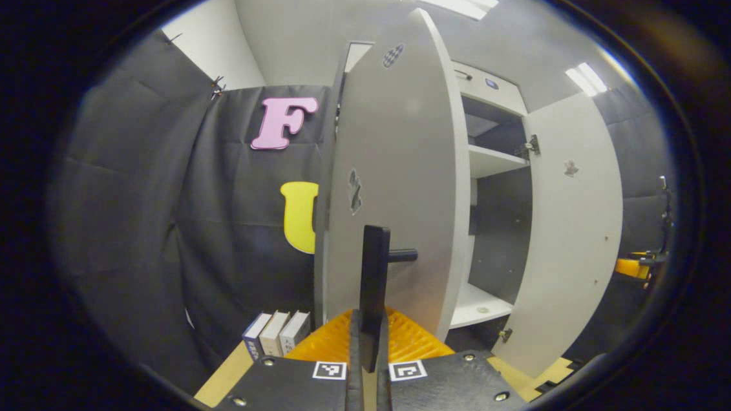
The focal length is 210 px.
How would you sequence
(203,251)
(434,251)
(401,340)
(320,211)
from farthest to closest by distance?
(203,251), (320,211), (434,251), (401,340)

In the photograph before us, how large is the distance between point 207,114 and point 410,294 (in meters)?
1.246

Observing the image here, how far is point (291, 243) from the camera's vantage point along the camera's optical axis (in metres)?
0.805

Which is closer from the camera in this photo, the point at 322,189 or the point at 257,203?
the point at 322,189

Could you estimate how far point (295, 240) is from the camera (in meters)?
0.808

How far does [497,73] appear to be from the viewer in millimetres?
429

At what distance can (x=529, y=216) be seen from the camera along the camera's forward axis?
1.488 feet

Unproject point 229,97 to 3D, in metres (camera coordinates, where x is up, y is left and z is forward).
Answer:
(0.687, 0.748, 0.811)

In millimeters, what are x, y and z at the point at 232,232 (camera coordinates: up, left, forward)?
(-134, 580, 762)

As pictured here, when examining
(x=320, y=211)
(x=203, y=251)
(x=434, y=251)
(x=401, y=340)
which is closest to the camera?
(x=401, y=340)

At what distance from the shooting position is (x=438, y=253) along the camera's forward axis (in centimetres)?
13.5

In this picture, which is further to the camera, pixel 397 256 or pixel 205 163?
pixel 205 163

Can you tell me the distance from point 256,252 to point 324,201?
0.620 metres

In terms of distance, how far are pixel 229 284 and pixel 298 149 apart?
76.2 cm

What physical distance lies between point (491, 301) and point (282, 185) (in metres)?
0.918

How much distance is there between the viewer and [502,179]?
570mm

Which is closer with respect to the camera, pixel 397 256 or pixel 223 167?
pixel 397 256

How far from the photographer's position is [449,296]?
123 millimetres

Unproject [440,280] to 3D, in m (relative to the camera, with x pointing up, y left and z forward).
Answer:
(-0.059, -0.052, 0.128)

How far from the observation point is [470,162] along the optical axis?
0.516 metres

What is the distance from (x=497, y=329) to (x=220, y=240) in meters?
1.141

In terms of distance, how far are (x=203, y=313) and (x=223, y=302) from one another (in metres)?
0.166

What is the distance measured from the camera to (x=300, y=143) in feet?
2.744
